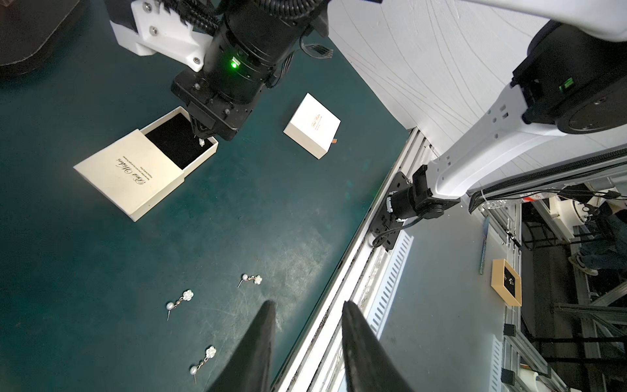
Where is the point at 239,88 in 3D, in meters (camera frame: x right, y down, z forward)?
(-0.064, -0.086, 0.200)

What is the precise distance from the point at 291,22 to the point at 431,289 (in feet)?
1.842

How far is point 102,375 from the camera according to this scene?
234 millimetres

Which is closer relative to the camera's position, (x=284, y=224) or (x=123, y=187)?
(x=123, y=187)

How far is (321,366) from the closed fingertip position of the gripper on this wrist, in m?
0.323

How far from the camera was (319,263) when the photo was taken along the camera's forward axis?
0.393 meters

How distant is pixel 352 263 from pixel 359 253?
23mm

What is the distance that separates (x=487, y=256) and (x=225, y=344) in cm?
73.2

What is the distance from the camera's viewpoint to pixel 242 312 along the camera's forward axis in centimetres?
31.3

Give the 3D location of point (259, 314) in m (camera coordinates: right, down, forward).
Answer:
(-0.019, 0.045, 0.084)

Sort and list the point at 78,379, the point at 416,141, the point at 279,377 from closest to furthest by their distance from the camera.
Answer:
the point at 78,379
the point at 279,377
the point at 416,141

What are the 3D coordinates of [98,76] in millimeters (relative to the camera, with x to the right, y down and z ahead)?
(-302, -150, 312)

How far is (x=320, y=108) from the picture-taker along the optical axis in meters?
0.459

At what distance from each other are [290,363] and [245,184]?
10.40 inches

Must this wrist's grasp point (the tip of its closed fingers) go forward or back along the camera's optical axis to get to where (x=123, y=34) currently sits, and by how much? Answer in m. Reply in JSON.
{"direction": "forward", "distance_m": 0.095}

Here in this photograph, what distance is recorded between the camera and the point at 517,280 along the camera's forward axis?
0.644 m

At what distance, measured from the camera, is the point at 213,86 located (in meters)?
0.207

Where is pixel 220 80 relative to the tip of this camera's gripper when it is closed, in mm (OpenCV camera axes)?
(-82, -142, 104)

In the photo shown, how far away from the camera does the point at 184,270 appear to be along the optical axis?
11.59 inches

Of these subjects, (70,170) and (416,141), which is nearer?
(70,170)

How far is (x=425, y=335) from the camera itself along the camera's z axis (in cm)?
45.7

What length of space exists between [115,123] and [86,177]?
9.3cm

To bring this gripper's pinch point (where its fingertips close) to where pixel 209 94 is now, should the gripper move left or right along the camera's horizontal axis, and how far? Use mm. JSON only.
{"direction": "left", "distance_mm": 96}

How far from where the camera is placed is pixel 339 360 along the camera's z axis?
356 millimetres

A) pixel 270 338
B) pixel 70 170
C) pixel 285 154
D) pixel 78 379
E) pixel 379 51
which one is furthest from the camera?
pixel 379 51

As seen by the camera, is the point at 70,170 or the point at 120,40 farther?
the point at 70,170

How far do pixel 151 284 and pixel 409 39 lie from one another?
699mm
